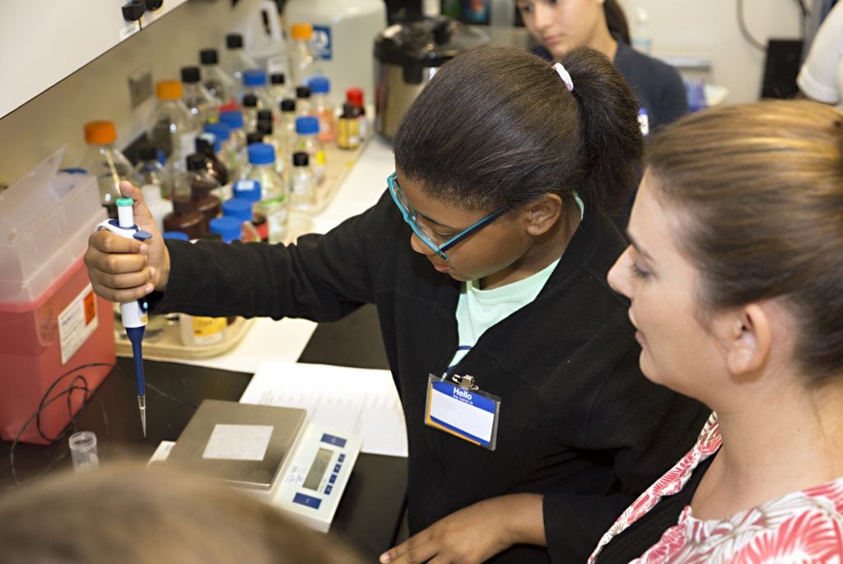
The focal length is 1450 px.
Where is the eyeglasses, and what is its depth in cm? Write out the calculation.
Location: (426, 232)
Edges: (389, 194), (468, 236)
Size in pixels = √((468 − 389)² + (236 − 194)²) = 89 px
Actual size ≈ 11.2 cm
Distance from the camera = focal length × actual size ÷ size in pixels = 1450 × 11.2 ÷ 89 = 182.5 cm
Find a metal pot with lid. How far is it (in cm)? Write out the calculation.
Location: (414, 62)
Edges: (375, 128), (453, 19)
Size in pixels = √((453 − 375)² + (128 − 19)²) = 134 px
Actual size ≈ 29.1 cm
Distance from the camera = focal length × actual size ÷ size in pixels = 1450 × 29.1 ÷ 134 = 314.9 cm
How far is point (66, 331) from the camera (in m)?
2.096
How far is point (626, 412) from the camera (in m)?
1.794
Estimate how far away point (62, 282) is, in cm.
206.3
